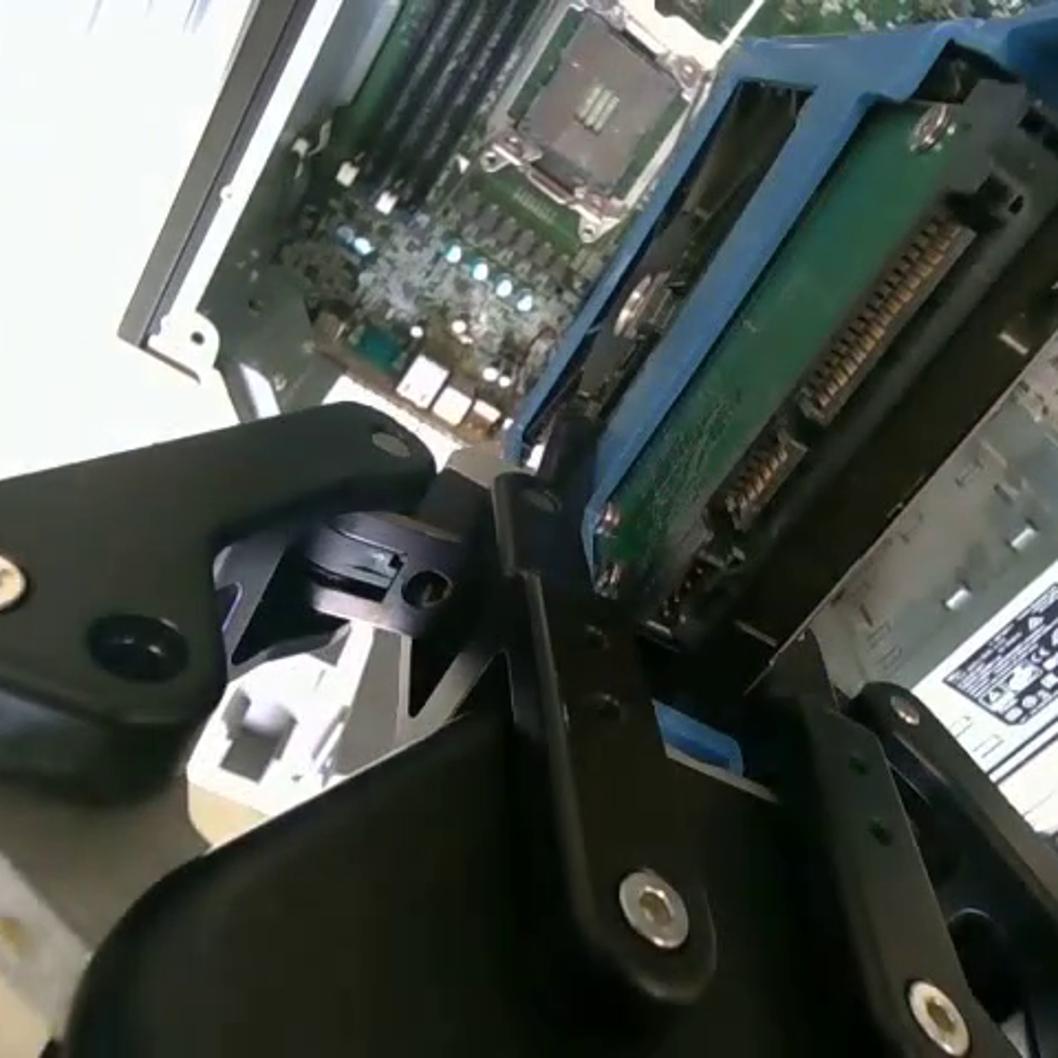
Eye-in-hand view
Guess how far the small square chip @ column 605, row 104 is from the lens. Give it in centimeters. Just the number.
40.1
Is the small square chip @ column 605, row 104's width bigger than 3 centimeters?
yep
